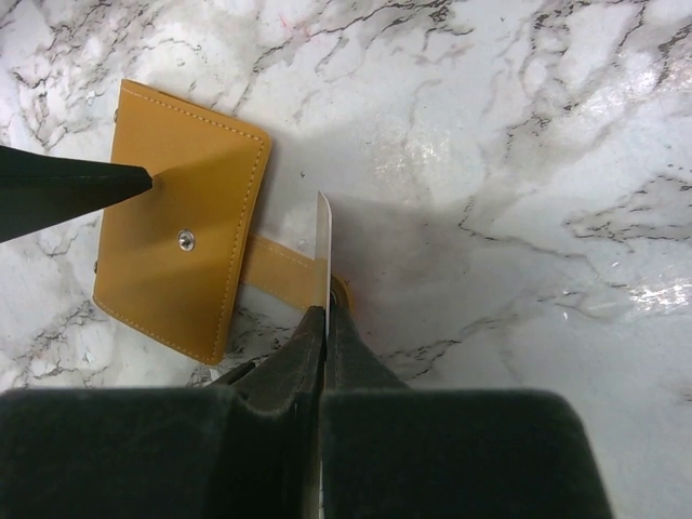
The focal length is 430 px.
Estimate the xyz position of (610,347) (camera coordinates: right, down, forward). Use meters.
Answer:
(0.079, 0.026, 0.127)

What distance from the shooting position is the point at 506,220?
13.3 cm

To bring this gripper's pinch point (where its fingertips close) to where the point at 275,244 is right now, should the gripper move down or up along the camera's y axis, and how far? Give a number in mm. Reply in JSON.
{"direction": "up", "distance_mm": 26}

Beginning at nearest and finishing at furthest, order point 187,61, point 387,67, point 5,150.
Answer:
point 5,150, point 387,67, point 187,61

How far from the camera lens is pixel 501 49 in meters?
0.126

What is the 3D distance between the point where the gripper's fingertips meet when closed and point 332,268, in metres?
0.022

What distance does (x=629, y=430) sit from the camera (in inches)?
5.05

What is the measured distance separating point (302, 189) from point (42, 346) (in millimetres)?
210

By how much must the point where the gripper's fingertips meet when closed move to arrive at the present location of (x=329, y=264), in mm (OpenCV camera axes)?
(-1, -19, 9)

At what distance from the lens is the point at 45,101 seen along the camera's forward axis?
8.60 inches

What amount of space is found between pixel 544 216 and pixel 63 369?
0.274 metres

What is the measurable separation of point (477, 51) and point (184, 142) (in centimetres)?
11.4

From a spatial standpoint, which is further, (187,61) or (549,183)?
(187,61)

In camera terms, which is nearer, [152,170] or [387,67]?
[387,67]

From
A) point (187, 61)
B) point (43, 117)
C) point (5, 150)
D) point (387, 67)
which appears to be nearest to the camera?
point (5, 150)

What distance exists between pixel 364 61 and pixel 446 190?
5.3 cm

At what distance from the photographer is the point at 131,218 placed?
18.8cm

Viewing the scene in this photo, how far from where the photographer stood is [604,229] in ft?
0.402

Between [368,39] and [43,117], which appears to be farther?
[43,117]

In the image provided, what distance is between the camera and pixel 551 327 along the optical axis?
0.133 metres

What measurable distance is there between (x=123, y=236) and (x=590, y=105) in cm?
18.9

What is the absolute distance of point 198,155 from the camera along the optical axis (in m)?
0.168

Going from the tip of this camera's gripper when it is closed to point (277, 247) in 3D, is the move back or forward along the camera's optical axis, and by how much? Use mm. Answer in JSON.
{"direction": "forward", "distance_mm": 22}

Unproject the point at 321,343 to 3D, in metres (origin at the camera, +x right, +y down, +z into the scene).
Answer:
(-0.007, 0.021, 0.108)

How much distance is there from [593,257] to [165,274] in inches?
6.48

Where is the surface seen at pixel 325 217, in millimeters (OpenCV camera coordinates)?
(-8, -16, 157)

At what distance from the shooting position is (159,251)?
185mm
